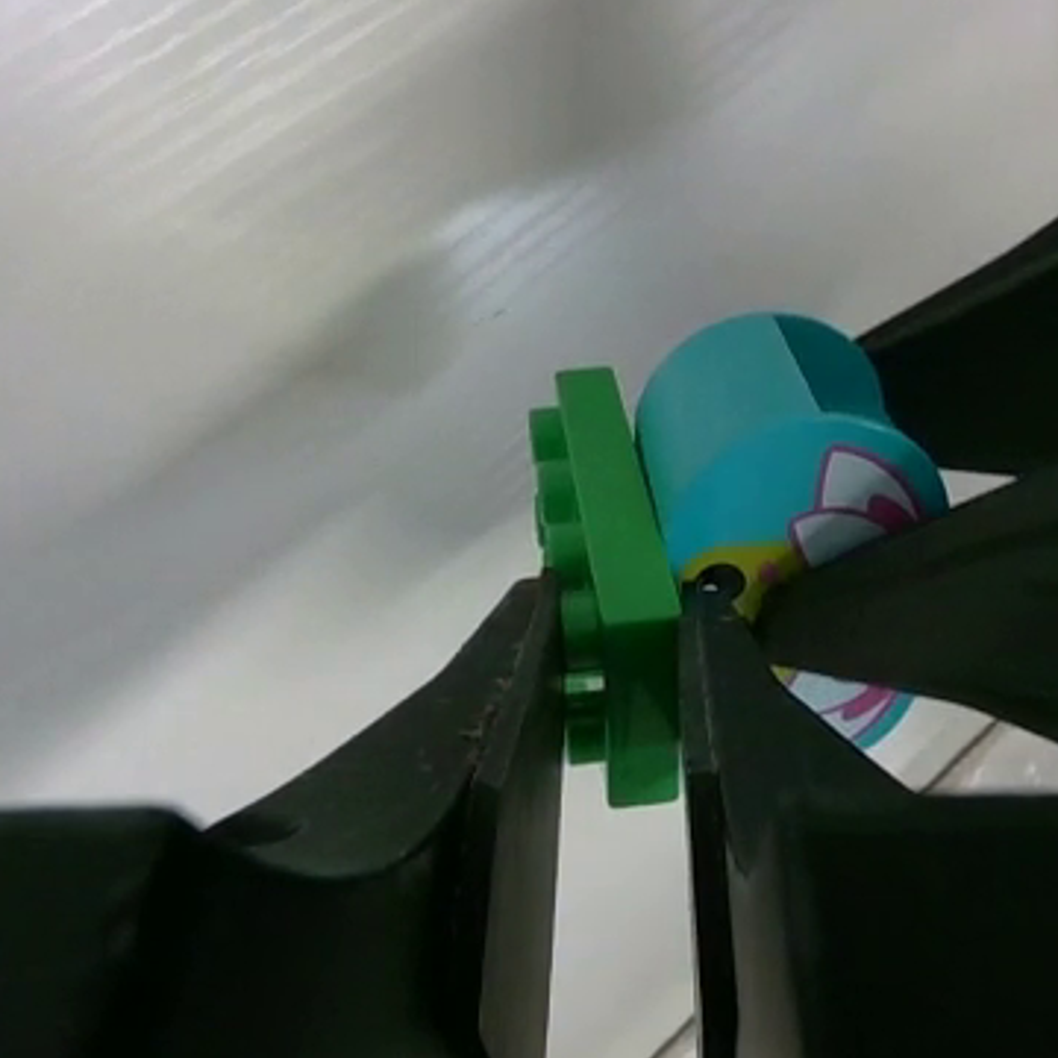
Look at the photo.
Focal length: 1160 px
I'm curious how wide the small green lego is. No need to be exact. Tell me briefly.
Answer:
Looks like 15 mm.
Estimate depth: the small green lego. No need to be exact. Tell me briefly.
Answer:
151 mm from the camera.
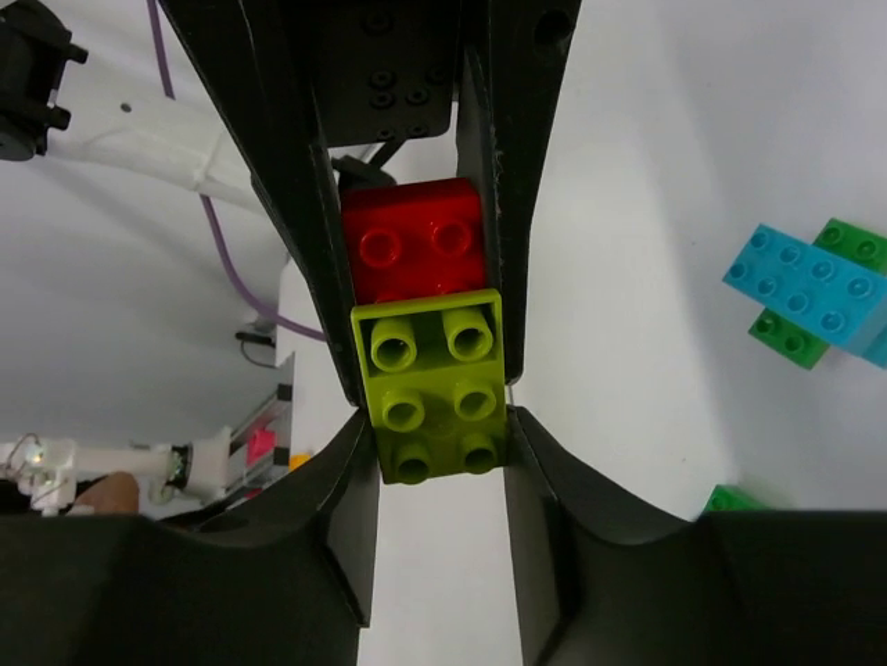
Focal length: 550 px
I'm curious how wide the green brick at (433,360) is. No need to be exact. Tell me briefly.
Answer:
Looks like 31 mm.
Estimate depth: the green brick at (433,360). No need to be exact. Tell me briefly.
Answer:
123 mm from the camera.
